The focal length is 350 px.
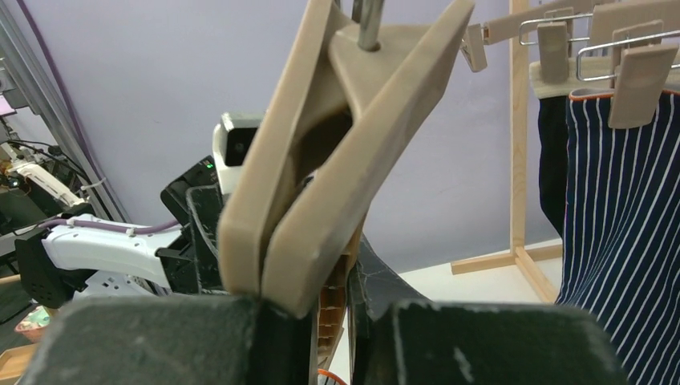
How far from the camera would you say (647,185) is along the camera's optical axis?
214mm

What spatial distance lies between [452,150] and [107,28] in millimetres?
685

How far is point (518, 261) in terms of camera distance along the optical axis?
69.7cm

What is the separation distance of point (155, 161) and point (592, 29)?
2.382ft

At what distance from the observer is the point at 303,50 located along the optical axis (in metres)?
0.07

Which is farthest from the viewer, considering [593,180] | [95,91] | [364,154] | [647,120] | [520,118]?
[95,91]

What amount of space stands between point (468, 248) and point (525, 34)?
0.55m

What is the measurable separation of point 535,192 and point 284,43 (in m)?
0.62

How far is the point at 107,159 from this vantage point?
0.70 metres

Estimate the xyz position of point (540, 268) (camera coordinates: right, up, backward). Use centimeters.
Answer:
(40.4, -14.9, -68.7)

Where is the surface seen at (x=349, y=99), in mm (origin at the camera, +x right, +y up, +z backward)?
(2, 20, -72)

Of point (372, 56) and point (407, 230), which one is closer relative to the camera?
point (372, 56)

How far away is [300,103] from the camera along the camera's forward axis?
69 mm

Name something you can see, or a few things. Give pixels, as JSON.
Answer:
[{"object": "hanger", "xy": [321, 184]}]

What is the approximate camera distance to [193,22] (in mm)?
602

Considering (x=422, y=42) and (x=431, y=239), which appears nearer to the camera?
(x=422, y=42)

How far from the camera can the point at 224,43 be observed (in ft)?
2.03

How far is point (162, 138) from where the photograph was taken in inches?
27.10
